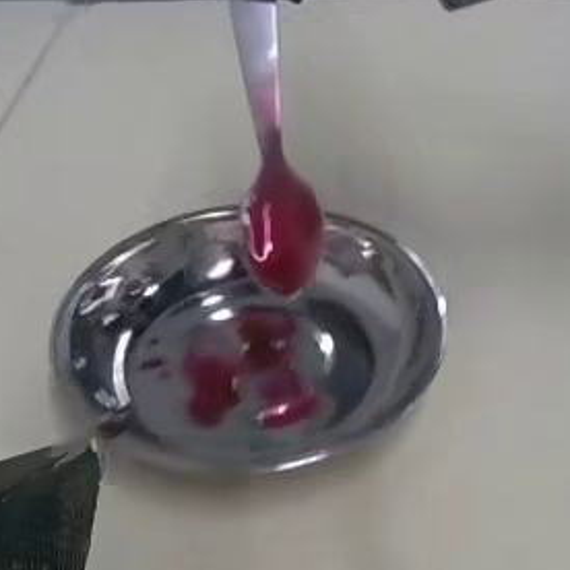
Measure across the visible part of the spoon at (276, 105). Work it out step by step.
True span ≈ 9.4 cm
Edges: (269, 2), (289, 297)
Span in pixels = √((289 − 269)² + (297 − 2)²) = 296 px
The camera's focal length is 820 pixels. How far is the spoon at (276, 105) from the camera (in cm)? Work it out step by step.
Distance from the camera = focal length × true span / span in pixels = 820 × 9.4 / 296 = 26.0 cm
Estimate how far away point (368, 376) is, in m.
0.298
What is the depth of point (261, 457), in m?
0.254
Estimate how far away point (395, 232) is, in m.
0.364
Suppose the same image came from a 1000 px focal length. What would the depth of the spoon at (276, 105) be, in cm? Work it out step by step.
Distance from the camera = focal length × true span / span in pixels = 1000 × 9.4 / 296 = 31.8 cm
